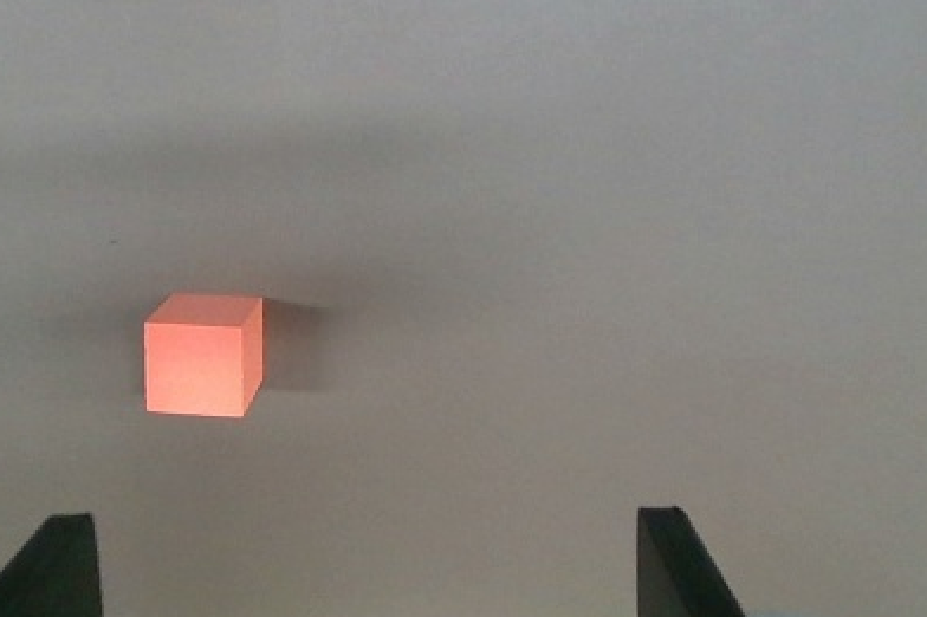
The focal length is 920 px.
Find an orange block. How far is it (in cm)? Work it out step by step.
Position in the image: (204, 341)
Edge pixels: (204, 296), (204, 414)
Size in pixels = 414 - 296 = 118 px
Physical size ~ 7.6 cm
Depth = focal length * physical size / size in pixels = 920 * 7.6 / 118 = 59.3 cm
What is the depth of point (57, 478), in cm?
65.6
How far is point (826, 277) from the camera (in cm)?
60.3
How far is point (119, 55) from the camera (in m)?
0.588
